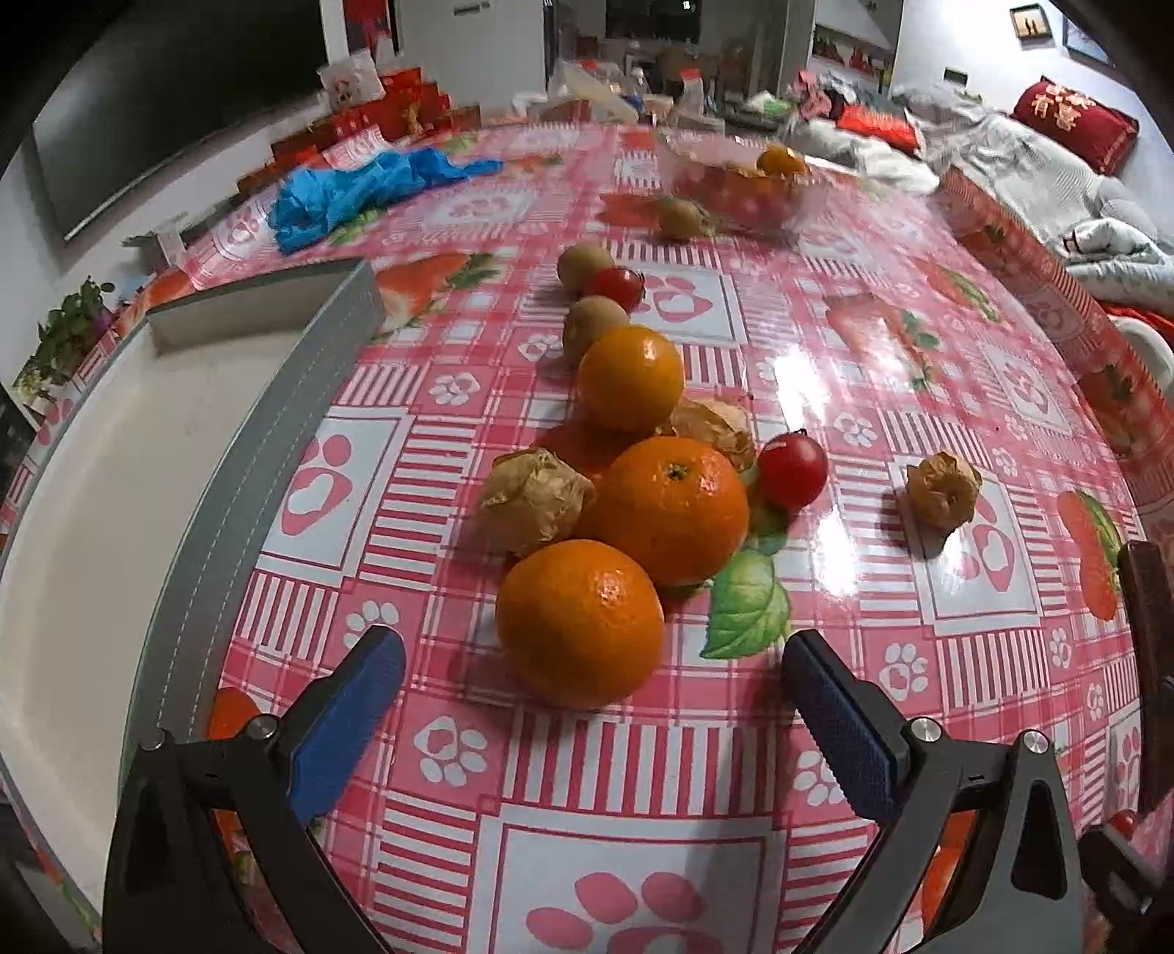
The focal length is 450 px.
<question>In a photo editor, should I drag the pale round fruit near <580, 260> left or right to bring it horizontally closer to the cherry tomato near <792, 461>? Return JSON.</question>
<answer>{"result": "right"}</answer>
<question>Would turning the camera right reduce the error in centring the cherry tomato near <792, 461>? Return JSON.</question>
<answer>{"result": "yes"}</answer>
